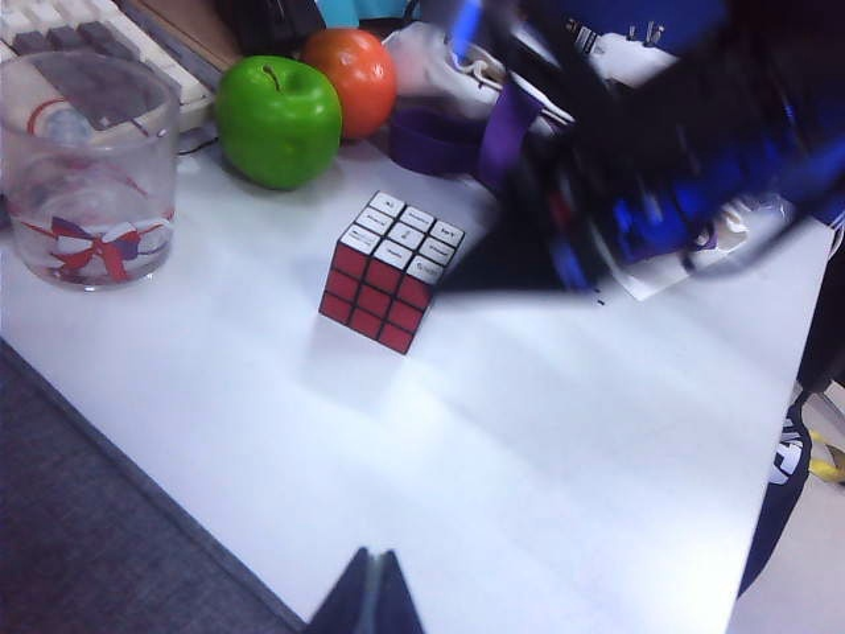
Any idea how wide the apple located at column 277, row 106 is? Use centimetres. Looks like 7.4 centimetres.
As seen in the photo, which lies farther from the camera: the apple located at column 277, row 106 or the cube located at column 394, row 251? The more distant is the apple.
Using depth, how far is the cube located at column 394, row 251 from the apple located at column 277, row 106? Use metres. It comes to 0.126 metres.
